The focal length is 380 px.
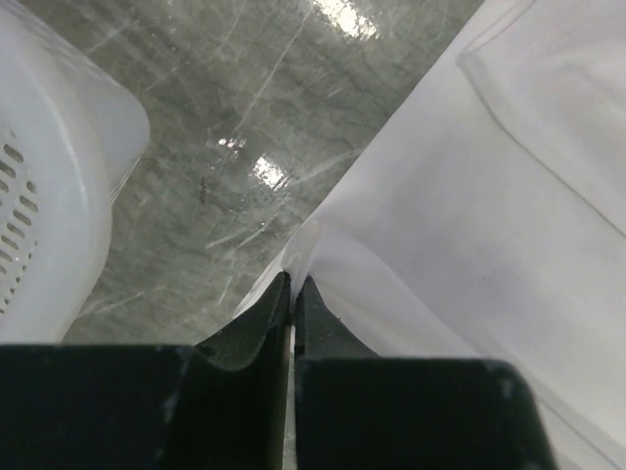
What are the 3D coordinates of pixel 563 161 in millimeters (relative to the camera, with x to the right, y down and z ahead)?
(103, -31, 154)

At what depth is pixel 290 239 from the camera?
185mm

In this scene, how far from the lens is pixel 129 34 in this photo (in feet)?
0.514

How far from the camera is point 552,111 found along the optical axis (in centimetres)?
14.9

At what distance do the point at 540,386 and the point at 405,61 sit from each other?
173mm

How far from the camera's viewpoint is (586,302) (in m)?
0.177

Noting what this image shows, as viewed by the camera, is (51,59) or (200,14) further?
(200,14)

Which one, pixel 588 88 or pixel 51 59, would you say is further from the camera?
pixel 588 88

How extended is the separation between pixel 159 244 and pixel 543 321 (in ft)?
0.633

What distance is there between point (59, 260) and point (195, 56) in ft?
0.376

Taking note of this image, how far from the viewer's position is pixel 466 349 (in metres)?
0.192

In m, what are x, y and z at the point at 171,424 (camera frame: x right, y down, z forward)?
(-0.012, 0.016, 0.033)

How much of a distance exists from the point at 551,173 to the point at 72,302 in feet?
0.572

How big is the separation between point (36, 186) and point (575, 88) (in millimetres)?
176

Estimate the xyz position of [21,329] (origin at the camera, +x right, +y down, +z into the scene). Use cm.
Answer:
(-6.5, 2.1, 8.5)

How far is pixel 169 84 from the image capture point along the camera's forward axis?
6.40 inches

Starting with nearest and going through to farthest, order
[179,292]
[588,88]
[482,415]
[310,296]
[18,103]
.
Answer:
[482,415]
[18,103]
[310,296]
[588,88]
[179,292]

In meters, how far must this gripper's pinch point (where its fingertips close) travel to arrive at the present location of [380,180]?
0.059

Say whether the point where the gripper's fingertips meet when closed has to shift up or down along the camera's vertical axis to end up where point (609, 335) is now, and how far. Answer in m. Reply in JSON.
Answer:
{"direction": "down", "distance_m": 0.029}

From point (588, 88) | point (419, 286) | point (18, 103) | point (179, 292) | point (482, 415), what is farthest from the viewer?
point (179, 292)

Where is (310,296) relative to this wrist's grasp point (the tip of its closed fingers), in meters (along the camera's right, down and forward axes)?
(0.006, 0.000, -0.033)

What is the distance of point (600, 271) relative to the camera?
0.562 ft

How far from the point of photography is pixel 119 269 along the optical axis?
204 millimetres

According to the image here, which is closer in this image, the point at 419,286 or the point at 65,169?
the point at 65,169

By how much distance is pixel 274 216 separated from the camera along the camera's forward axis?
0.596 feet

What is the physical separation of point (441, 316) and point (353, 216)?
0.067m

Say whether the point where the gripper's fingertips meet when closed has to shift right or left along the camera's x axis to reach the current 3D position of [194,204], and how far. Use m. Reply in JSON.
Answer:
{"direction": "left", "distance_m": 0.050}
